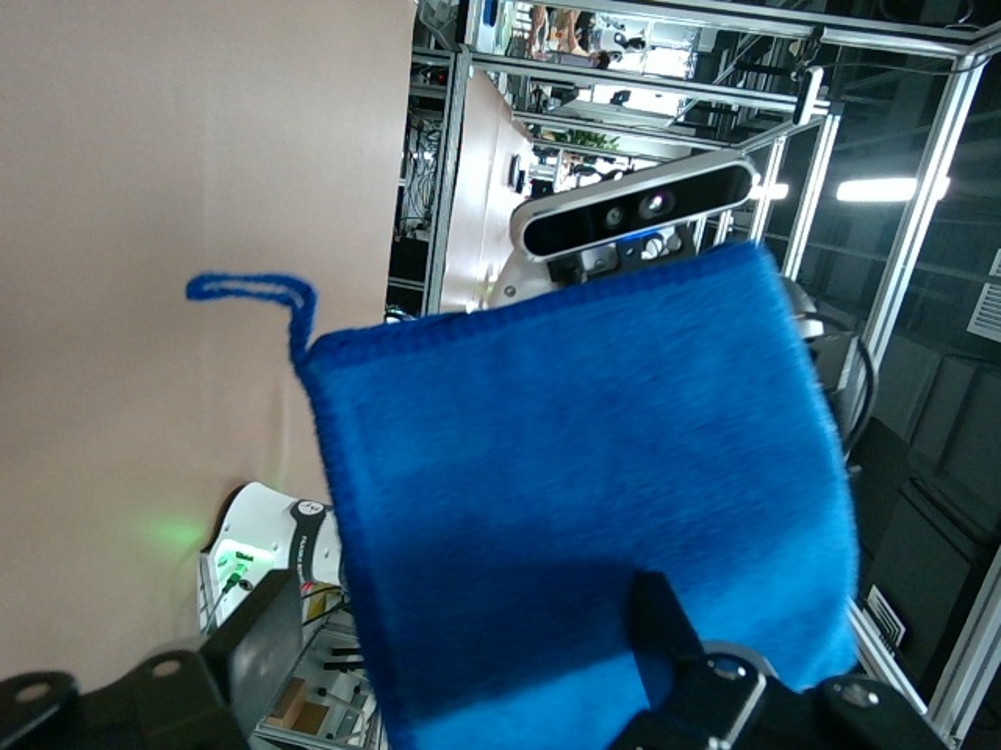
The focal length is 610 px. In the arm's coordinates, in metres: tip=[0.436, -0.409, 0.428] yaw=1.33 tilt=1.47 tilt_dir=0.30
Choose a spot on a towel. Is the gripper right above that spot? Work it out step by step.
Towel: at (581, 455)
Spot straight below the gripper: (467, 610)
Offset right in the image: about 0.039 m
Offset up in the image: about 0.029 m
Image right, in the arm's axes = (cos(yaw), sin(yaw)) = (cos(1.33), sin(1.33)) = (0.238, 0.971)
Image up, in the arm's axes = (-sin(yaw), cos(yaw)) = (-0.971, 0.238)
Move = offset right * image right + offset up * image up = 0.039 * (0.238, 0.971) + 0.029 * (-0.971, 0.238) = (-0.019, 0.045) m
Target = tip + move = (0.436, -0.409) + (-0.019, 0.045) = (0.417, -0.364) m
Length of the move = sqrt((-0.019)^2 + 0.045^2) = 0.049 m
Lined up (within 0.02 m)? 0.049 >= 0.02, so no
